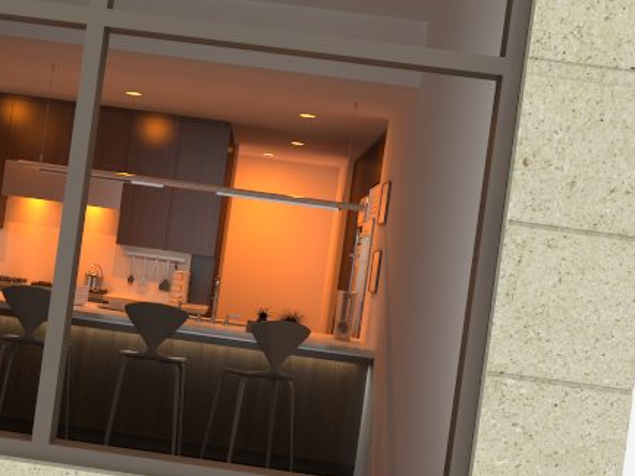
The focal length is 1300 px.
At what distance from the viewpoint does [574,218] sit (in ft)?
15.3

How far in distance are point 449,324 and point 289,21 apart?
3.07 metres

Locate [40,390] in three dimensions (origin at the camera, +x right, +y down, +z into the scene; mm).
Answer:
(-1008, 556, 4665)

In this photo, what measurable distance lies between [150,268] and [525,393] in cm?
753

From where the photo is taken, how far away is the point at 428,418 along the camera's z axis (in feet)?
19.2

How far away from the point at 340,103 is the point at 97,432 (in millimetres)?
2892

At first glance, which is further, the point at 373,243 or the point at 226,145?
the point at 226,145

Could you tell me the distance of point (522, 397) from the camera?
15.2 ft

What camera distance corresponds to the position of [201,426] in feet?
29.0

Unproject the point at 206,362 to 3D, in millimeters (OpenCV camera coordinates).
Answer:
(-762, 853, 8856)

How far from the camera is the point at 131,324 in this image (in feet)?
28.0

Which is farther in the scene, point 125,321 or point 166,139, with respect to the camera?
point 166,139

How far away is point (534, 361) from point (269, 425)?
434cm

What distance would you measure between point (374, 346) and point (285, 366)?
2.13 feet

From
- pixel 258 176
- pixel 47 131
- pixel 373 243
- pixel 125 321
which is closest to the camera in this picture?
pixel 125 321

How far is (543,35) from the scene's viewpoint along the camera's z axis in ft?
15.3

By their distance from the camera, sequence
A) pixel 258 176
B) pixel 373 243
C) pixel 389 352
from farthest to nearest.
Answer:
pixel 258 176, pixel 373 243, pixel 389 352

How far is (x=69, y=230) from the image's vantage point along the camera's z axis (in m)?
4.68

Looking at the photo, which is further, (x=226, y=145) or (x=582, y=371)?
(x=226, y=145)

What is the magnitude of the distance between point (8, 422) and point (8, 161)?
3.30 meters

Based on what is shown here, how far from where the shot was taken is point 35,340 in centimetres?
835

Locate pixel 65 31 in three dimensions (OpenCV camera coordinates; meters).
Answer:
(-1.57, -1.29, 8.00)

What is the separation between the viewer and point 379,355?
832cm
